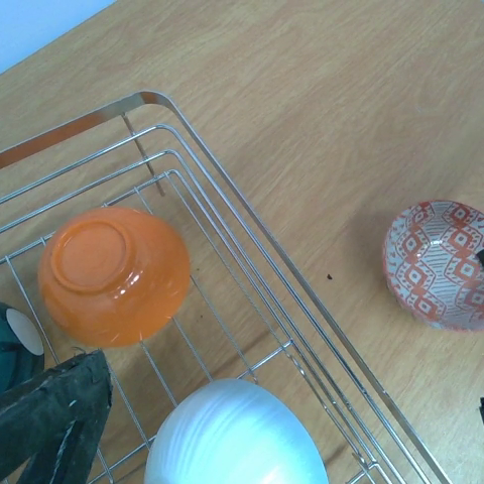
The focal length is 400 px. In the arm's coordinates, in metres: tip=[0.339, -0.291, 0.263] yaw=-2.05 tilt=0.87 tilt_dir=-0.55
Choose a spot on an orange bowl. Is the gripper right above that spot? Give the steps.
Orange bowl: pixel (114, 267)
Spot straight below the gripper: (271, 397)
Error right in the image ≈ -0.112 m
Error up in the image ≈ 0.084 m
Image right, in the arm's axes = (cos(yaw), sin(yaw)) = (cos(-2.05), sin(-2.05)) = (-0.461, -0.887)
Image up, in the arm's axes = (-sin(yaw), cos(yaw)) = (0.887, -0.461)
Move = error right · image right + error up · image up = -0.112 · (-0.461, -0.887) + 0.084 · (0.887, -0.461) = (0.126, 0.061) m
Goal = tip + move = (0.339, -0.291) + (0.126, 0.061) = (0.465, -0.230) m
Distance to move = √(0.126² + 0.061²) = 0.140 m
Lined up (within 0.02 m)? 0.140 ≥ 0.02, so no
